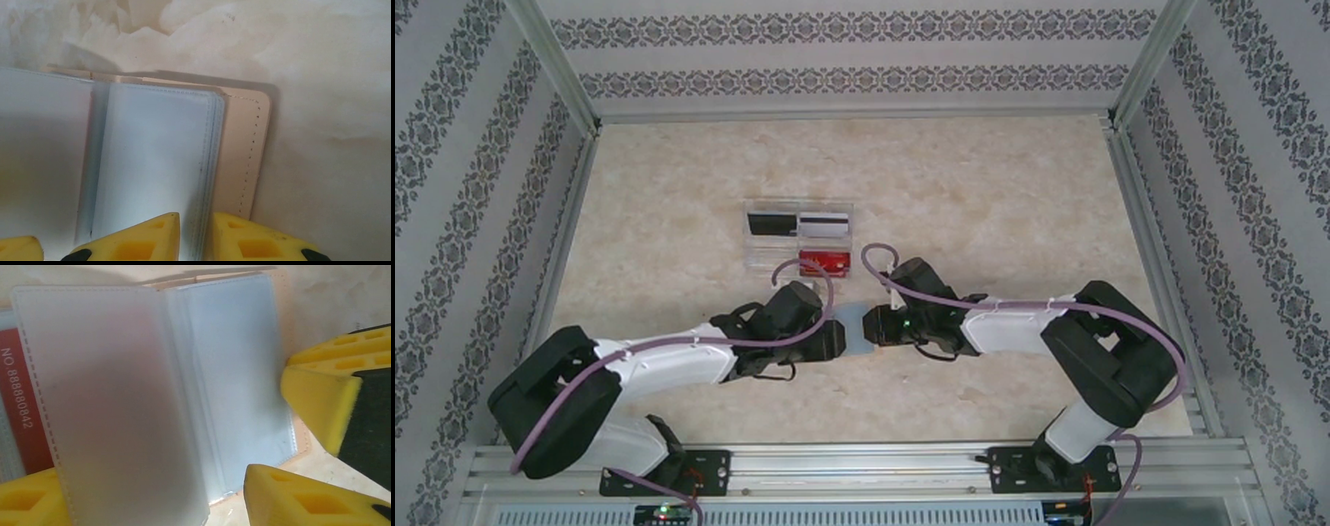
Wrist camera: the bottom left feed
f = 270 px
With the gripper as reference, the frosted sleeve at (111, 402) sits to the left.
